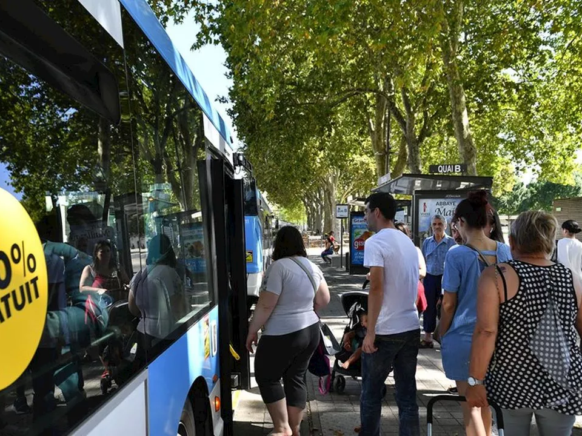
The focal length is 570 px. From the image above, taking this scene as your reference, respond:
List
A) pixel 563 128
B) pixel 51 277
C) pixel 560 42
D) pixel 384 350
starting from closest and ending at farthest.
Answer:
1. pixel 51 277
2. pixel 384 350
3. pixel 560 42
4. pixel 563 128

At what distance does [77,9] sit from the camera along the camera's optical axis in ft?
6.08

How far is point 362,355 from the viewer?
4.17 m

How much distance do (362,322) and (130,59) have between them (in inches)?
154

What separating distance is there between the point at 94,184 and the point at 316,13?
8379 mm

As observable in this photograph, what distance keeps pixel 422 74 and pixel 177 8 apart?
455 inches

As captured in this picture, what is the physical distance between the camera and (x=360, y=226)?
19.5 metres

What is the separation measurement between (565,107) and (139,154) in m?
24.7

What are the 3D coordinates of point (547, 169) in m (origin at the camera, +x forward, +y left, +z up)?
(33.90, -14.67, 2.76)

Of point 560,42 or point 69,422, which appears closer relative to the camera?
point 69,422

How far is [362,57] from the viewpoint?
791 inches

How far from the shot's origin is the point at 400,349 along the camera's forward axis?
157 inches

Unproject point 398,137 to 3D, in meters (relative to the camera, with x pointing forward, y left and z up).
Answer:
(34.63, -6.38, 4.78)

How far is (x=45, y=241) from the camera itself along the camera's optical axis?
60.4 inches

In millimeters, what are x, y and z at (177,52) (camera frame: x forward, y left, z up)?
(3662, 731, 1068)

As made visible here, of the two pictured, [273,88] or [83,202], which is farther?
[273,88]

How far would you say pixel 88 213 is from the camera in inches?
71.4

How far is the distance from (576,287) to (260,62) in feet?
34.9

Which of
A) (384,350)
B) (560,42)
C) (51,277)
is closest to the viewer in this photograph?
(51,277)

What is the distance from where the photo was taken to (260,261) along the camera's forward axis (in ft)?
54.9

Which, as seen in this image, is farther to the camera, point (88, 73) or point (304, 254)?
point (304, 254)

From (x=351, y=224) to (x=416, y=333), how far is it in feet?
50.8

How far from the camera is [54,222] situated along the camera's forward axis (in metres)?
1.60
